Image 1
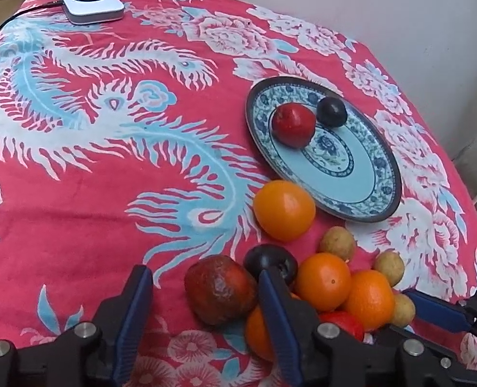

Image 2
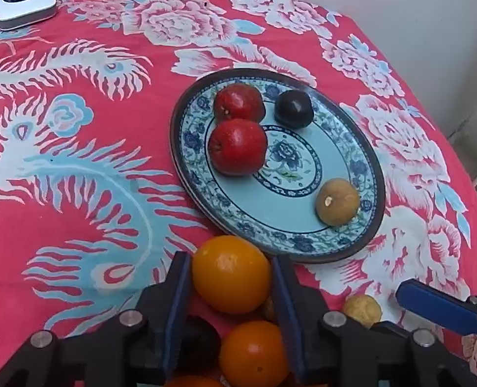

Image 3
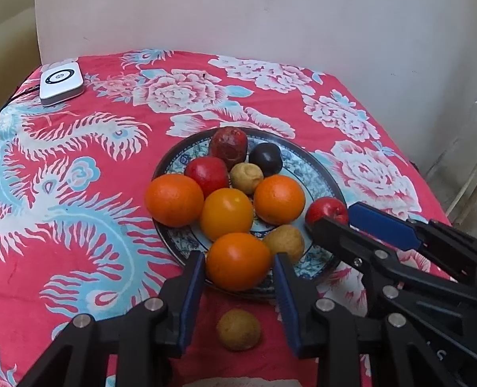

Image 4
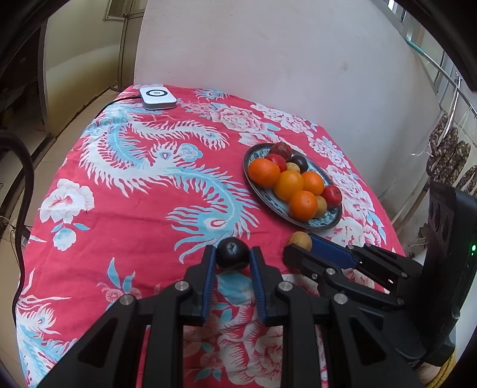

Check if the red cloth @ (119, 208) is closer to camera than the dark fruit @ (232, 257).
No.
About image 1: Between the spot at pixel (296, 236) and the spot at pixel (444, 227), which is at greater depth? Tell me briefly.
The spot at pixel (444, 227) is farther.
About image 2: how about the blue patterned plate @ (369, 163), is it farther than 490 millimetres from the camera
No.
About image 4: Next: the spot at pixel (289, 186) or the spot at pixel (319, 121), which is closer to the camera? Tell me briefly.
The spot at pixel (289, 186), I think.
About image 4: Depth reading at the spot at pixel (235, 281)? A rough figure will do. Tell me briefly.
The camera is 132 millimetres from the spot at pixel (235, 281).
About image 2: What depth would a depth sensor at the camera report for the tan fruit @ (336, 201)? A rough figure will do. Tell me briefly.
Roughly 160 millimetres from the viewpoint.
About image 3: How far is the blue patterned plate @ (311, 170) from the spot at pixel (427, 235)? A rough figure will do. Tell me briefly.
approx 114 millimetres
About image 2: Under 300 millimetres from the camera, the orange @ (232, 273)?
Yes.
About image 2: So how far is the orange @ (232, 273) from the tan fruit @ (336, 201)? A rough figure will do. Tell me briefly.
About 79 millimetres.
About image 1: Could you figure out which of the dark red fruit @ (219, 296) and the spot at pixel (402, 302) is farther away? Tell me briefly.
My answer is the spot at pixel (402, 302).
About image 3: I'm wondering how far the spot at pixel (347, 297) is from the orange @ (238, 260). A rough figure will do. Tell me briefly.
Just about 98 millimetres.
